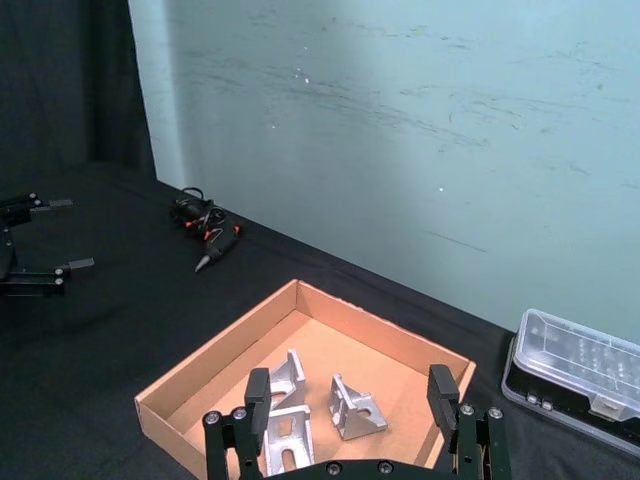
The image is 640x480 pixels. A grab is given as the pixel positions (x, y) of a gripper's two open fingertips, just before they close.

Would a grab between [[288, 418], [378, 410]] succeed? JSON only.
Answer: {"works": false, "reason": "blocked"}

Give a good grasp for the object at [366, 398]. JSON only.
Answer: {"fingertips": [[330, 372], [386, 451]]}

